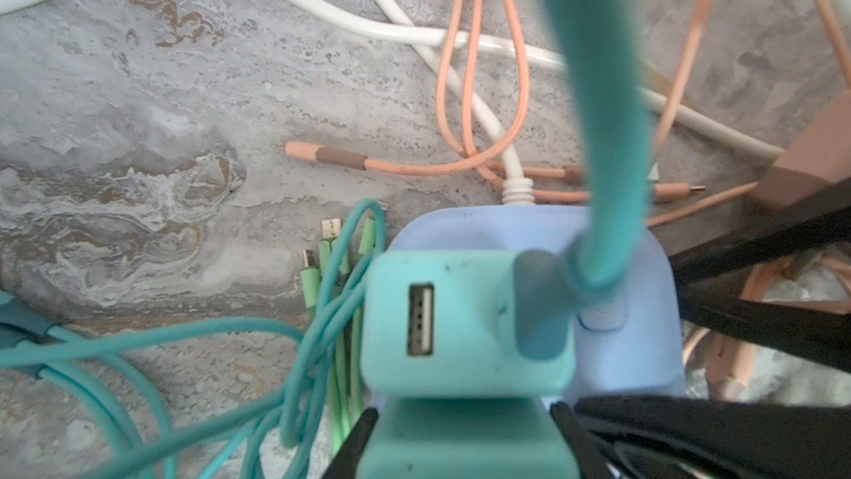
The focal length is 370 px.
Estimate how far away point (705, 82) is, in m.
0.159
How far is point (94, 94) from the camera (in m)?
0.149
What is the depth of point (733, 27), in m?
0.162
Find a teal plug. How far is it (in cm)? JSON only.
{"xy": [461, 463], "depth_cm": 6.3}
